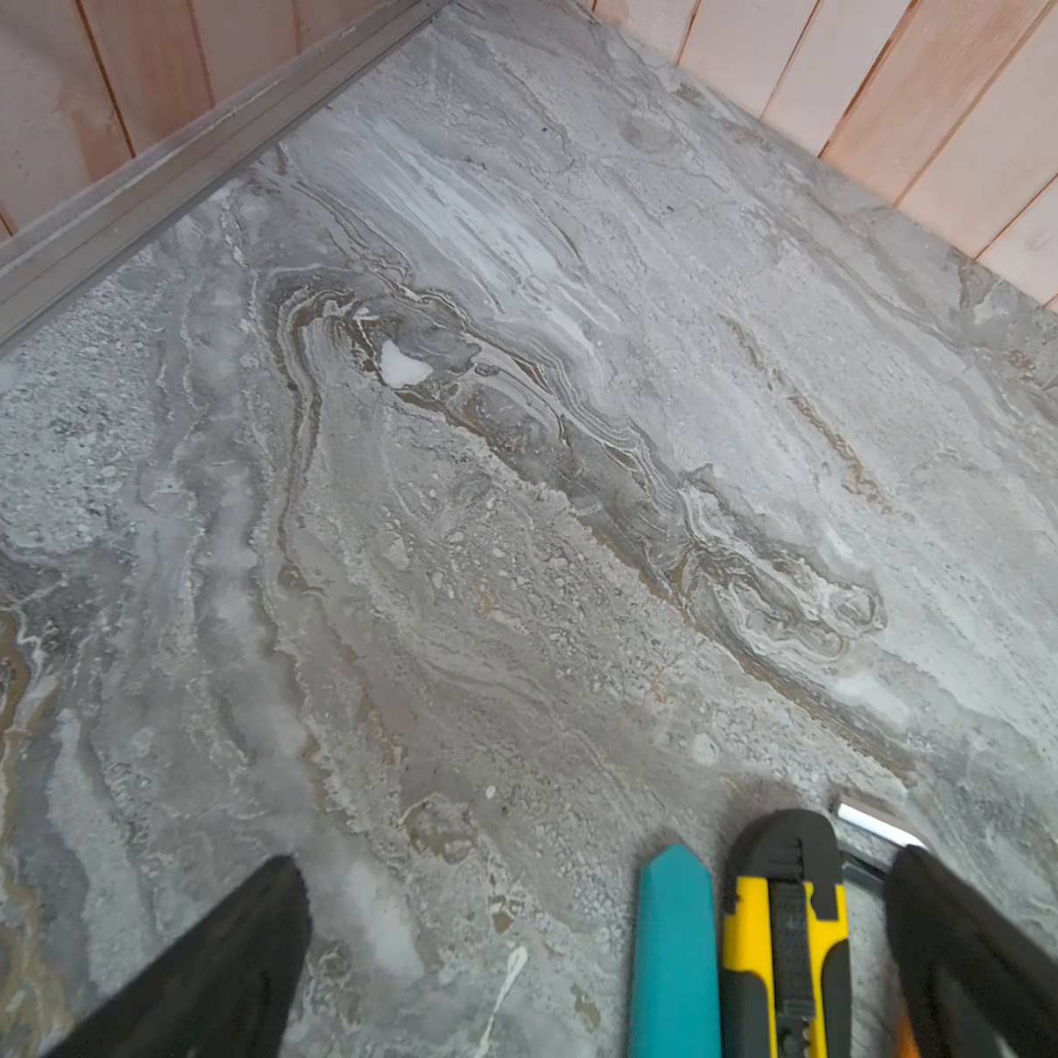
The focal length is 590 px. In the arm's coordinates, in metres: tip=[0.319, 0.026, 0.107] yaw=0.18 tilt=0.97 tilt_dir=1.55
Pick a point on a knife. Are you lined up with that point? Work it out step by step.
Knife: pixel (781, 935)
Going straight down, the gripper lands at: (493, 881)
Offset right in the image ≈ 0.087 m
Offset up in the image ≈ -0.015 m
Image right, in the arm's axes = (cos(yaw), sin(yaw)) = (cos(0.18), sin(0.18)) = (0.984, 0.179)
Image up, in the arm's axes = (-sin(yaw), cos(yaw)) = (-0.179, 0.984)
Move = offset right × image right + offset up × image up = 0.087 × (0.984, 0.179) + (-0.015) × (-0.179, 0.984) = (0.088, 0.001) m
New position = tip + move = (0.319, 0.026) + (0.088, 0.001) = (0.407, 0.027) m
Length of the move = √(0.088² + 0.001²) = 0.088 m
Lined up (within 0.02 m)? 0.088 ≥ 0.02, so no
